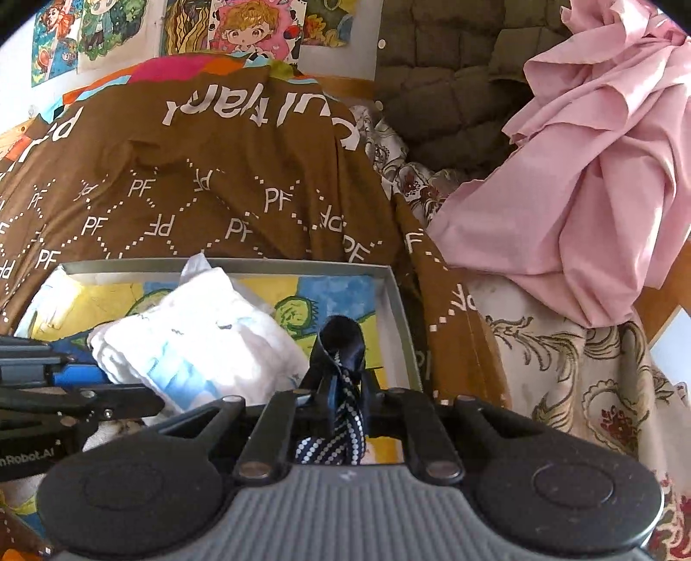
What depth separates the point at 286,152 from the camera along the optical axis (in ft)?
1.08

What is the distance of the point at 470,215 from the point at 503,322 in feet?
0.34

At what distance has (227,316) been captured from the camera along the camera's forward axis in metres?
0.20

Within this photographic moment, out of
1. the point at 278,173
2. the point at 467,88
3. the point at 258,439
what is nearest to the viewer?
the point at 258,439

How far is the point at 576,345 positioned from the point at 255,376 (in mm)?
208

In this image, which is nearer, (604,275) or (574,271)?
(604,275)

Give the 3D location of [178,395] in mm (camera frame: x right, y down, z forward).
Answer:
(-86, 49, 139)

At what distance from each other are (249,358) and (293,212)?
18.7 cm

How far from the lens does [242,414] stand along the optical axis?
8.0cm

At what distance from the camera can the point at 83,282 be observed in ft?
0.84

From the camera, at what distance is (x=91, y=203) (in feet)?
0.93

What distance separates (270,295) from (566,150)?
0.911 ft

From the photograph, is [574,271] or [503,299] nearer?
[574,271]

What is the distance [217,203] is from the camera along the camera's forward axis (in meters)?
0.31

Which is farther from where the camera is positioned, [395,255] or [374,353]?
[395,255]

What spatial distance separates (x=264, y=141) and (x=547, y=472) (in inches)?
15.19

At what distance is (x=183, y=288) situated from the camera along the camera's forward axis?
195 millimetres

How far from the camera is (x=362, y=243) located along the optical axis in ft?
1.01

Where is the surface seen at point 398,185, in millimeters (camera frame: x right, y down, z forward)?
(70, -164, 438)

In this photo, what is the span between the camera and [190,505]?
4.1 cm

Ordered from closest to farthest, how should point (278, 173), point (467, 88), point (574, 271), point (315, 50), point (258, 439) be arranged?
point (258, 439) → point (574, 271) → point (278, 173) → point (467, 88) → point (315, 50)

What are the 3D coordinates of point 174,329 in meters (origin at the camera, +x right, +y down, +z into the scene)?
(-0.099, 0.017, 0.161)

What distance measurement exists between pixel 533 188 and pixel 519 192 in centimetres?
1.3
